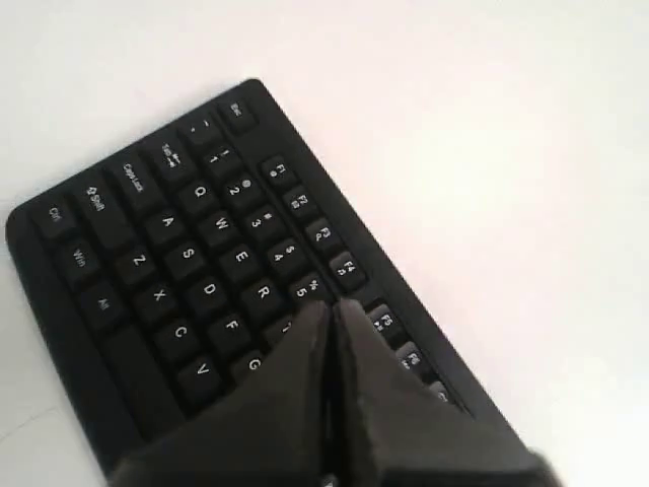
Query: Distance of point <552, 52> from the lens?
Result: 29.4 cm
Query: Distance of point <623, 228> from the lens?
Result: 26.7 cm
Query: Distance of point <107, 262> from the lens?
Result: 22.2 cm
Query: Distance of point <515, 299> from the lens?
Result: 24.3 cm
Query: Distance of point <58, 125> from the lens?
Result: 25.6 cm
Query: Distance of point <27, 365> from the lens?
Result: 22.4 cm
